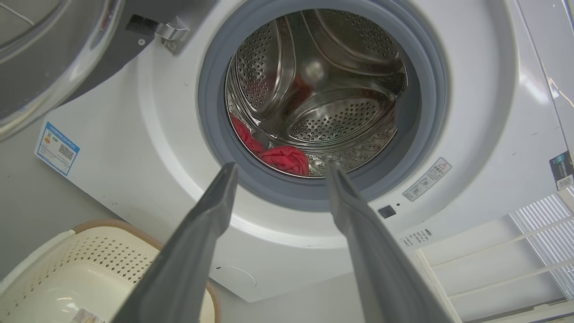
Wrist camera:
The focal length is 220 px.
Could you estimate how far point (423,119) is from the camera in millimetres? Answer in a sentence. It's roughly 293 millimetres from the lens.
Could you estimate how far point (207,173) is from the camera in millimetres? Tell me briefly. 401 millimetres or so.
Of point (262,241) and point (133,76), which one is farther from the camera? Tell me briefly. Farther: point (262,241)
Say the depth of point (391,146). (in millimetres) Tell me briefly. Roughly 377 millimetres.
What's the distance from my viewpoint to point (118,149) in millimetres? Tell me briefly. 374 millimetres or so.
